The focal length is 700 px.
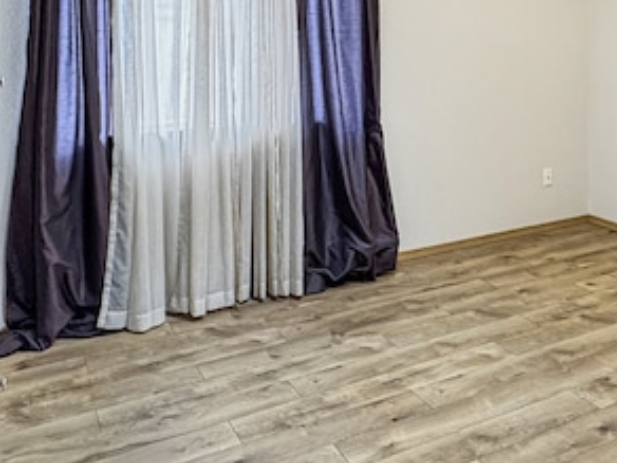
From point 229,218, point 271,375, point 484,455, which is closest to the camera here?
point 484,455

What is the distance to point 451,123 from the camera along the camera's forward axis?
4.33 m

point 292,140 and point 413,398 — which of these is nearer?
point 413,398

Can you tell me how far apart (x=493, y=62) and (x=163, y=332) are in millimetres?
2611

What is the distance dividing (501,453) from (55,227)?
85.9 inches

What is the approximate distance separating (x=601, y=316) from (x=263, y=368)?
168 centimetres

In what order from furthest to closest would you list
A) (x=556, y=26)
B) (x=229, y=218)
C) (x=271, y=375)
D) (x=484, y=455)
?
(x=556, y=26) → (x=229, y=218) → (x=271, y=375) → (x=484, y=455)

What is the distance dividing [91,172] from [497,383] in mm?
2036

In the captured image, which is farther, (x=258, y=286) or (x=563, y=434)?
(x=258, y=286)

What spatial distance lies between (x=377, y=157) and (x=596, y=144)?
1903mm

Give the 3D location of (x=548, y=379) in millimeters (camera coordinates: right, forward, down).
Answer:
(980, 2827, 596)

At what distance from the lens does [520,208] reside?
472 cm

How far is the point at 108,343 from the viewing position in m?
3.41

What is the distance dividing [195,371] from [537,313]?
1.67 meters

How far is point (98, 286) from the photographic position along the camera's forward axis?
11.4 ft

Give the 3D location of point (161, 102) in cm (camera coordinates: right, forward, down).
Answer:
(-70, 344, -63)

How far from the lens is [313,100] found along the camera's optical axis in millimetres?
3747

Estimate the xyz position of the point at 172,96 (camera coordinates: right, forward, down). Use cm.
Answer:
(-65, 345, -67)

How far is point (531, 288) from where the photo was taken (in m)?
3.82

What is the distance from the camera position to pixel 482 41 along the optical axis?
4.32m

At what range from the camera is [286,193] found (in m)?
3.74

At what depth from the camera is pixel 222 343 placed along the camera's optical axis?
334cm

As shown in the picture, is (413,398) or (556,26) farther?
(556,26)
